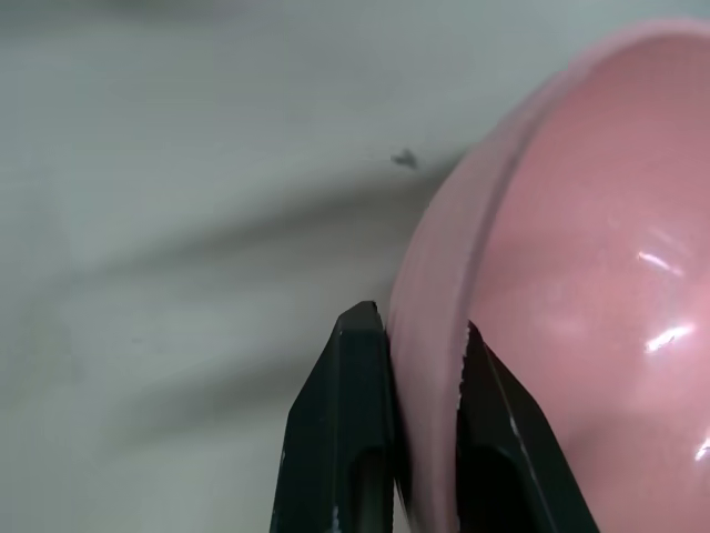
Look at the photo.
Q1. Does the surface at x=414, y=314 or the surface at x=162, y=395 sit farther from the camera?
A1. The surface at x=162, y=395 is more distant.

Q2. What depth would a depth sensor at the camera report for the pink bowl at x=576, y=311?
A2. Roughly 5in from the viewpoint.

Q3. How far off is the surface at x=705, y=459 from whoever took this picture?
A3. The camera is 5in from the surface at x=705, y=459.

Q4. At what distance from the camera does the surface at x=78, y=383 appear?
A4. I'd say 5in.

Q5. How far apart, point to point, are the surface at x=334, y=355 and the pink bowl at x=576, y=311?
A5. About 4in.

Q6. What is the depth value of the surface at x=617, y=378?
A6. It's 6in away.

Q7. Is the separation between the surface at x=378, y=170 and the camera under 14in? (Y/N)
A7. Y.

